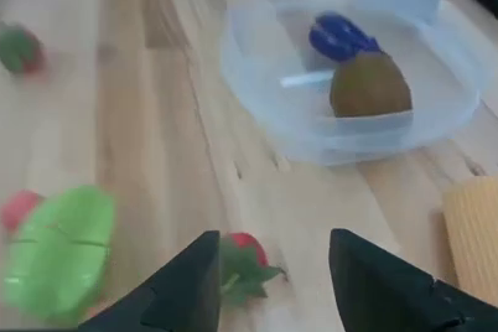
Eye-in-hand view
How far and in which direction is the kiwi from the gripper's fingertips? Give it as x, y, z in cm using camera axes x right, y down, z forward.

(7.1, -7.2, 14.1)

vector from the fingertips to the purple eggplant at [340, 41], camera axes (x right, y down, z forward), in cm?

(7.0, -12.6, 21.1)

